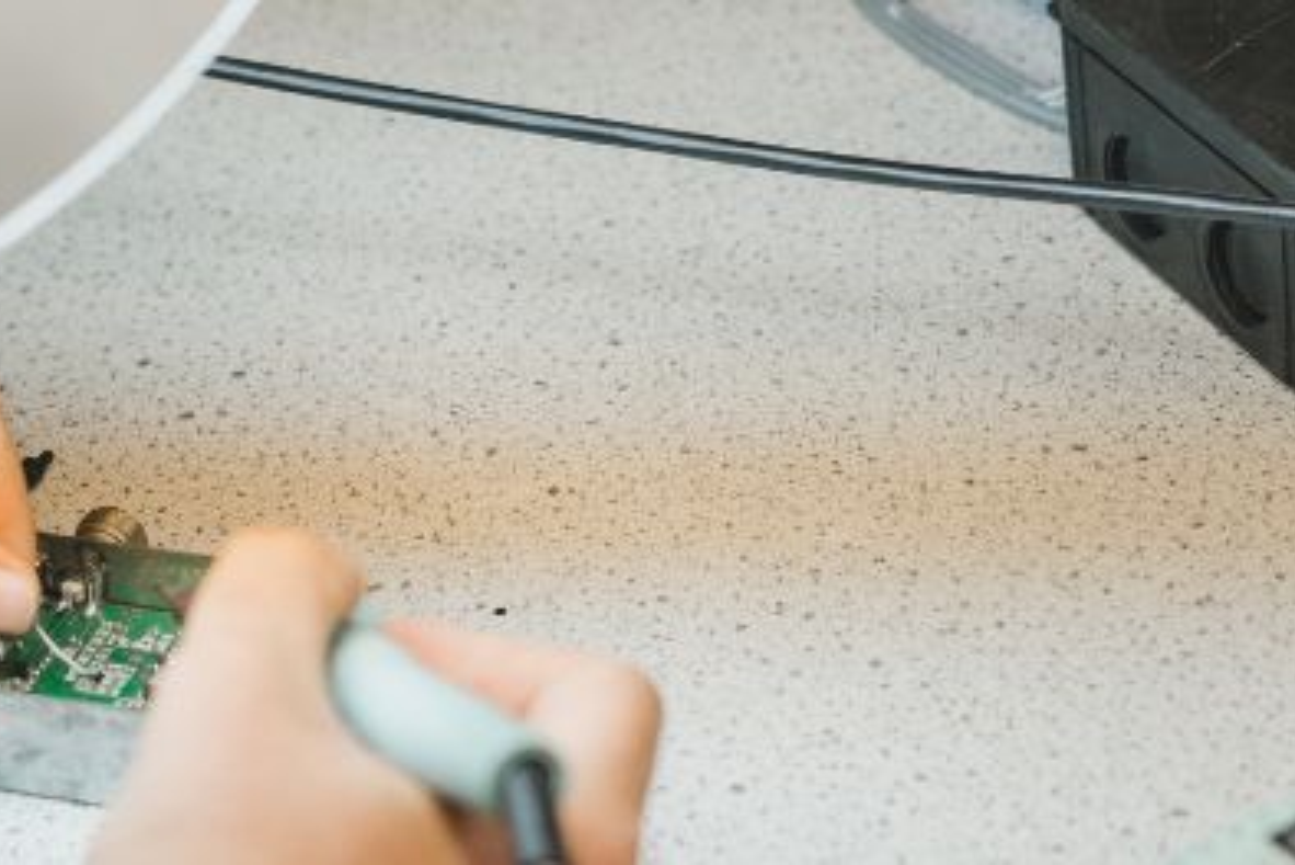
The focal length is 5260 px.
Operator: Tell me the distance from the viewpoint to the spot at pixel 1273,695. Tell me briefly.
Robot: The depth is 1154 mm.
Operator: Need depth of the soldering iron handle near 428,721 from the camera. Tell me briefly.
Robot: Close to 1008 mm.
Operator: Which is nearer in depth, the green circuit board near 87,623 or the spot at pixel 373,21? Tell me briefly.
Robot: The nearer one is the green circuit board near 87,623.
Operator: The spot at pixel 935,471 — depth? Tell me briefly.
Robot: Roughly 1238 mm.
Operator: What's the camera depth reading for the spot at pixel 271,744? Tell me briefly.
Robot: Approximately 1025 mm.
